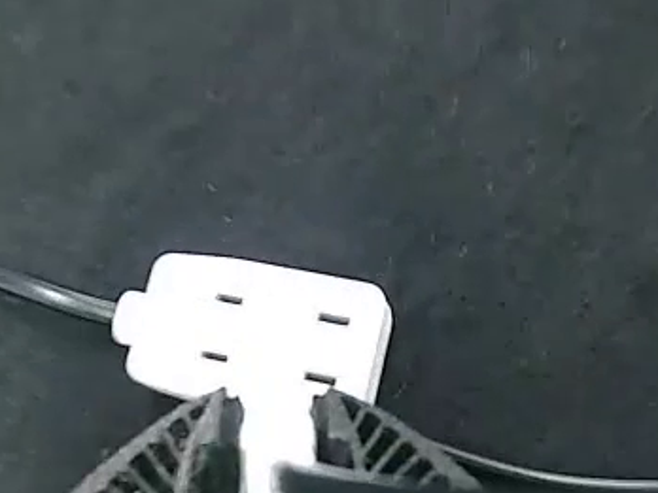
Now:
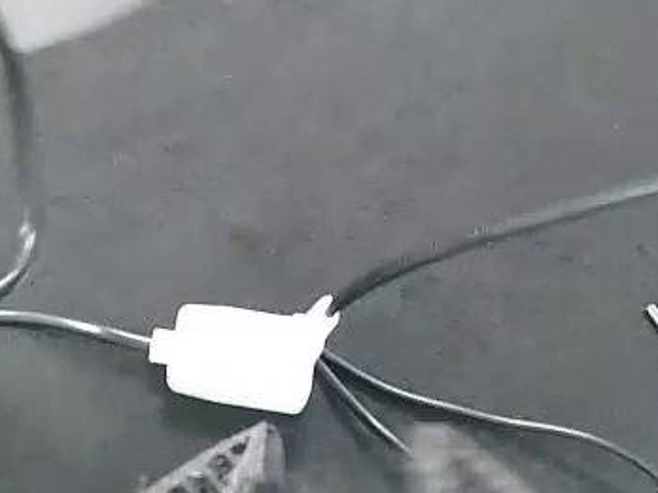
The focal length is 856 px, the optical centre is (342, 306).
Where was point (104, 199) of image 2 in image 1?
hidden
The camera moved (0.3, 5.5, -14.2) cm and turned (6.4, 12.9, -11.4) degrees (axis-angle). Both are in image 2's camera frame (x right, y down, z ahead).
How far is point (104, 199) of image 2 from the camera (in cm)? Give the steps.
Same point in image 1: hidden, so can't triangulate
Depth ≈ 34.3 cm
